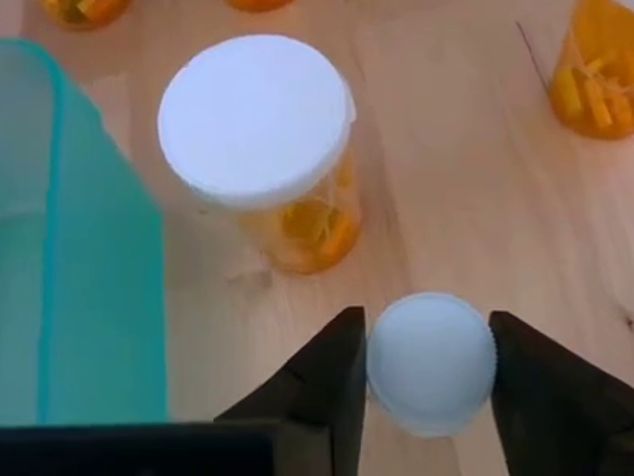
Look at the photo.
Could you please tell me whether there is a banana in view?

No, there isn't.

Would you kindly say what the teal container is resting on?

The teal container is on a light wooden surface.

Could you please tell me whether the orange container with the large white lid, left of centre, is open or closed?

Closed

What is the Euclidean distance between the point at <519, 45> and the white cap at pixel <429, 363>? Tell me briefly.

Around 158 millimeters, point to point.

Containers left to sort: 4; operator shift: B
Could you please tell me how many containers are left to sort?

There are 4 containers left to sort.

